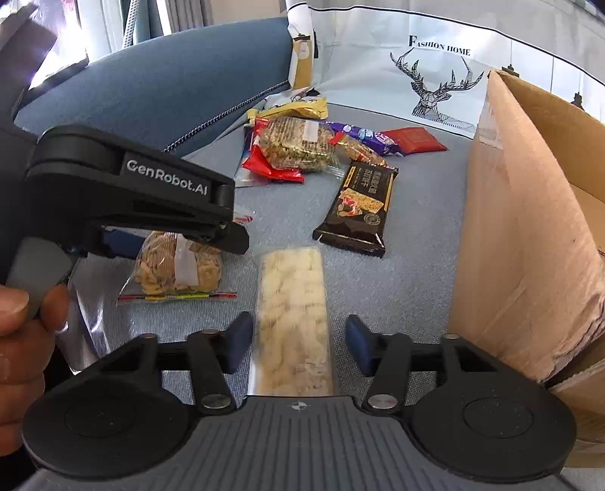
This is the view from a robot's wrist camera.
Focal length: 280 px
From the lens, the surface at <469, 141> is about 350 mm away.
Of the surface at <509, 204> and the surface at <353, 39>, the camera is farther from the surface at <353, 39>.
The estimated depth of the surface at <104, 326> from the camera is 171 mm.
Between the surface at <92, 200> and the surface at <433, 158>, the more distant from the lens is the surface at <433, 158>.
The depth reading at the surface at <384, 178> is 257 mm.
